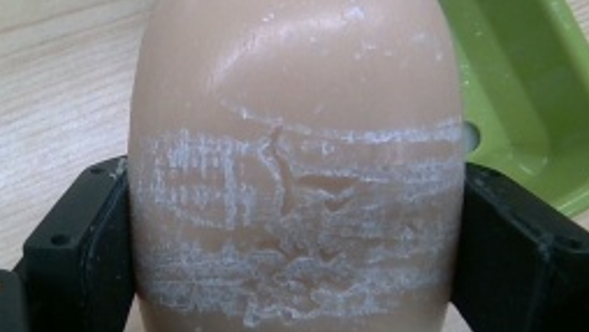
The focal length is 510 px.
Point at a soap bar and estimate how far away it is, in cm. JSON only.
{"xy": [295, 152], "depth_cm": 6.4}
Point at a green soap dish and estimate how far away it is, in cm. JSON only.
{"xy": [546, 119], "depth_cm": 14.9}
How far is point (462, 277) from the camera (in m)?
0.081
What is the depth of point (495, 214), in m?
0.074
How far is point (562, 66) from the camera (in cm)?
14.0
